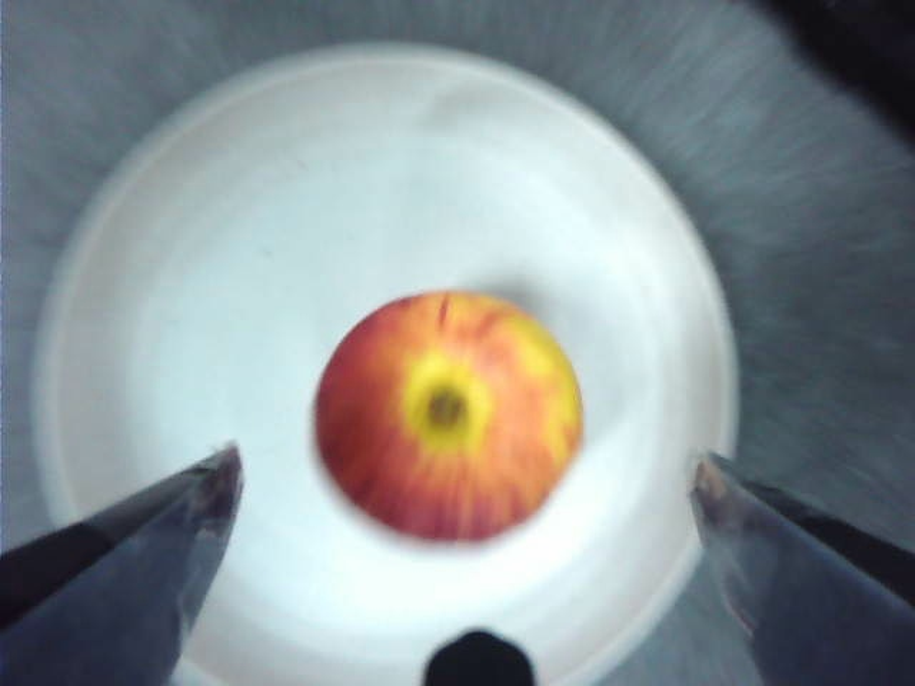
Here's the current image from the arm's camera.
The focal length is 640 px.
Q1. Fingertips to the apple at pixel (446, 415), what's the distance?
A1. 1.7 centimeters.

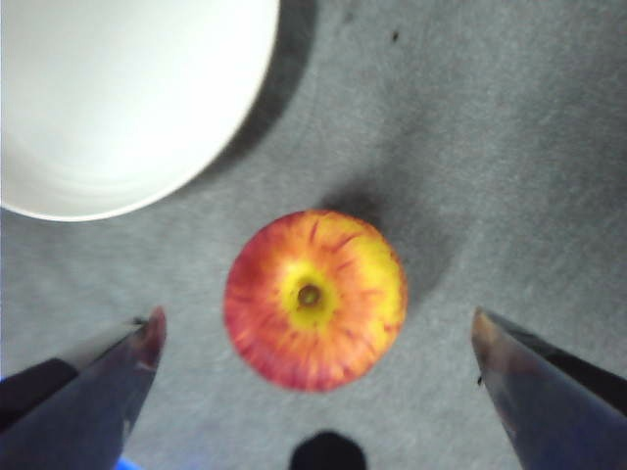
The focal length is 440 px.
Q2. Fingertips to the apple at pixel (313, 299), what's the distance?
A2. 2.2 centimeters.

